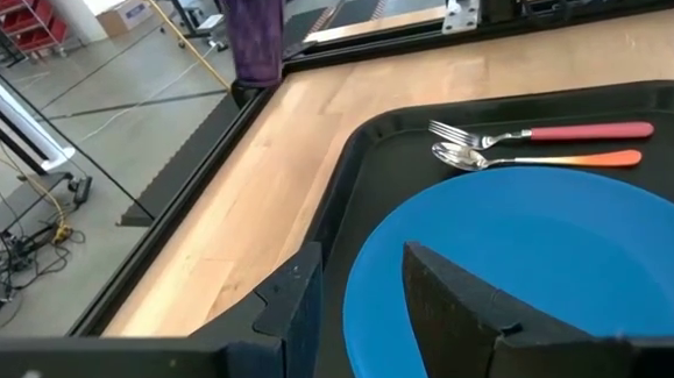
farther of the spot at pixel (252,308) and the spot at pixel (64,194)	The spot at pixel (64,194).
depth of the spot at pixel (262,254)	38.1 cm.
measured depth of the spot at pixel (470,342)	6.8 cm.
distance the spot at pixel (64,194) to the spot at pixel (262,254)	285.1 cm.
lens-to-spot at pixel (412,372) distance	24.0 cm.
